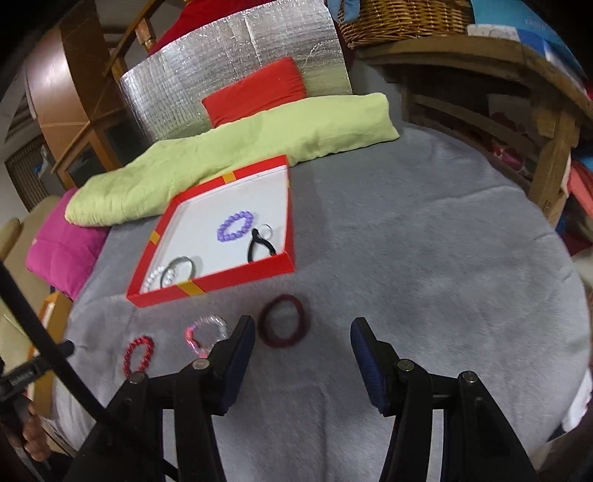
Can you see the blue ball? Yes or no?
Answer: no
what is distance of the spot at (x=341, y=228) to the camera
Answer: 26.8cm
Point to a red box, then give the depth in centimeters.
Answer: (x=222, y=283), 24.6cm
